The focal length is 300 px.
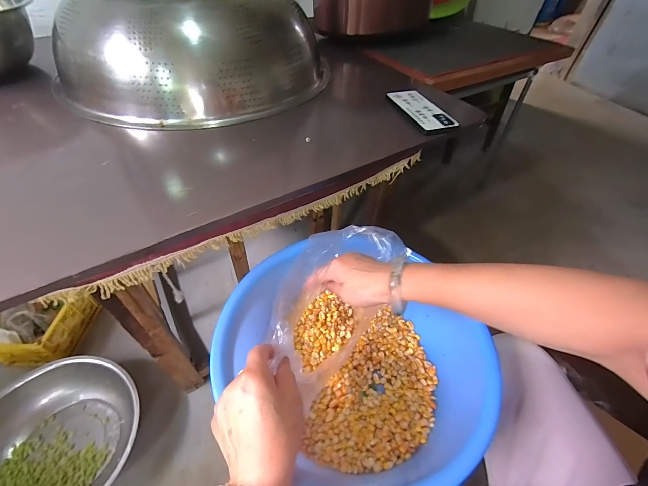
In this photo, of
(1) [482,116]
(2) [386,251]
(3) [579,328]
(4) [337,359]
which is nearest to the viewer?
(3) [579,328]

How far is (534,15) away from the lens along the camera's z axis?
6.078 feet

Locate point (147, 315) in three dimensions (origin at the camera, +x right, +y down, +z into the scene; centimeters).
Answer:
(-32.1, 13.2, 55.3)

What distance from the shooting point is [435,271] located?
1.082 ft

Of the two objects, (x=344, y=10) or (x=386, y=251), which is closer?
(x=386, y=251)

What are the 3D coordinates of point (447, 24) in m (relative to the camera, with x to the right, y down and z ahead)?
(0.435, -0.768, 1.067)

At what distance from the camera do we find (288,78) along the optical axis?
62.3 cm

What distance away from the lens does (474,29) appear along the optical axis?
105.7 centimetres

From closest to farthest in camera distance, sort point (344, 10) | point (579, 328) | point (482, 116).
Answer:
point (579, 328) → point (482, 116) → point (344, 10)

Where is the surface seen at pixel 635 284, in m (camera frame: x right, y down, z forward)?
(0.248, 0.033, 0.242)

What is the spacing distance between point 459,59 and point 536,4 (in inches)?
53.41

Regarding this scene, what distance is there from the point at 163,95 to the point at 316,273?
0.475 metres

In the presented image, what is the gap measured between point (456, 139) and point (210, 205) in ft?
4.778

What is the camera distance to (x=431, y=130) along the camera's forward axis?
0.544 metres

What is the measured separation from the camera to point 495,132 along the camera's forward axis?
178.0 centimetres

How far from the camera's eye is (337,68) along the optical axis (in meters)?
0.956

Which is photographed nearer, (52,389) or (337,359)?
(337,359)

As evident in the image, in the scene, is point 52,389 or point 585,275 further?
point 52,389

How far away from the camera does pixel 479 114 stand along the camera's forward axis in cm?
62.8

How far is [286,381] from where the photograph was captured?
29.6 centimetres

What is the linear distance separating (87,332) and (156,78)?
0.815 meters

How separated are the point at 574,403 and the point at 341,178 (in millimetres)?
445

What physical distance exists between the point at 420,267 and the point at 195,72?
566 mm
